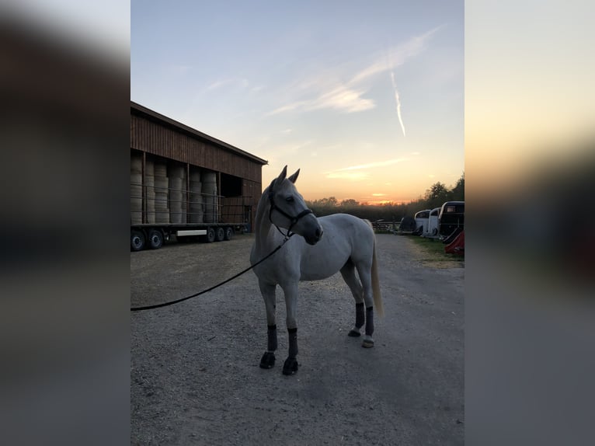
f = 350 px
Prompt: distance camera the white horse
A: 2.21 m
B: 3.95 m
C: 1.23 m
D: 0.69 m
Response: B

